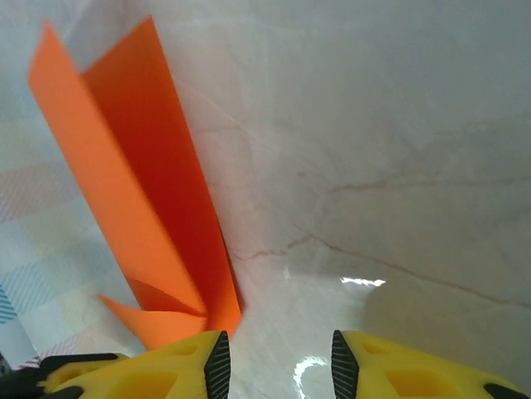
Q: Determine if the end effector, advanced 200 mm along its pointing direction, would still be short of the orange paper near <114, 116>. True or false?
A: false
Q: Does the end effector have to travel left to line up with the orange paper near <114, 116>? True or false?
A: true
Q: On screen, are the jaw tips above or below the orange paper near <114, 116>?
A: below
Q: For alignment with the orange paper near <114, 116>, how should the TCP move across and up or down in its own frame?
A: left 63 mm, then up 47 mm
